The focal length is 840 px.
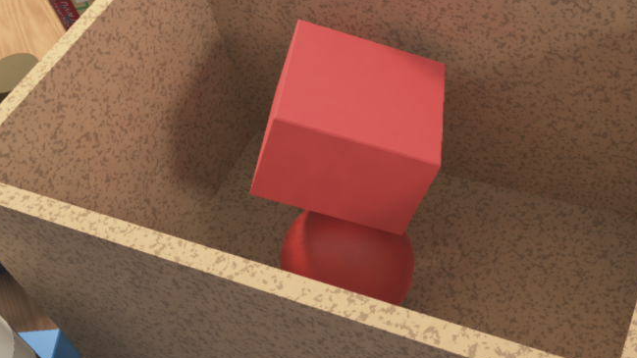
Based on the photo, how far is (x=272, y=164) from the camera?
40.1cm

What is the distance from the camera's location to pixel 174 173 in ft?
1.675

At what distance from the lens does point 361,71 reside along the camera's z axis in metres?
0.413

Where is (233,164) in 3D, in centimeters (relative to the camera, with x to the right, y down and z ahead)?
(-5.8, -1.0, 56.8)

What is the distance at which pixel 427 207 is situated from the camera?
0.513 m

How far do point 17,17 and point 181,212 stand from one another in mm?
324

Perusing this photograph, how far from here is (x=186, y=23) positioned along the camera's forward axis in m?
0.487

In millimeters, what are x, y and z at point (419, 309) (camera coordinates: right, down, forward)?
(57, 73, 469)

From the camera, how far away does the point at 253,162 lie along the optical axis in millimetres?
568

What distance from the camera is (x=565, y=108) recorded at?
17.04 inches

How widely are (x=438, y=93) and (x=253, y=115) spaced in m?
0.188

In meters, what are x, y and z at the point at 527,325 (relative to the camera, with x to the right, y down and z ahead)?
(0.113, 0.079, 0.449)

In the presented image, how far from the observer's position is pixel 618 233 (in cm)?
47.2

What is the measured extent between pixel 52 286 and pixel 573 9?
28.0 centimetres

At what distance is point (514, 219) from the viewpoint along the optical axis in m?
0.494

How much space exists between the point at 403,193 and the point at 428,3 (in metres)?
0.098

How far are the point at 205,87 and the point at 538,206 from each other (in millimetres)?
215
